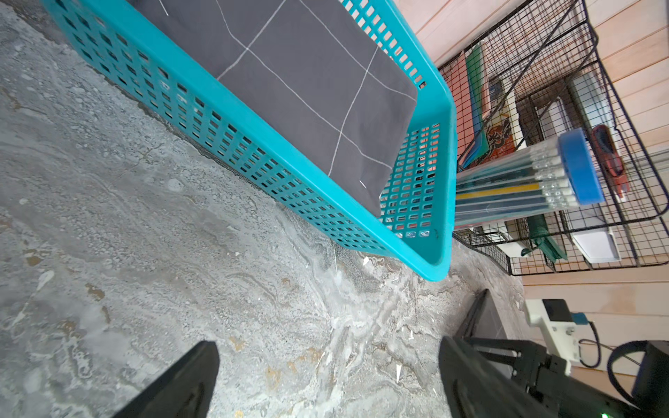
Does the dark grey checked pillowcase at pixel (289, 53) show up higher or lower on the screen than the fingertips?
higher
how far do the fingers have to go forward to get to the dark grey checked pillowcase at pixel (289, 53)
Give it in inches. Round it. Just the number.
7
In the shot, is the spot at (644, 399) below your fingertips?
yes
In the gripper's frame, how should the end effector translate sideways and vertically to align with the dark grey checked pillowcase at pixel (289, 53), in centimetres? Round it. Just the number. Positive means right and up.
-3, 11
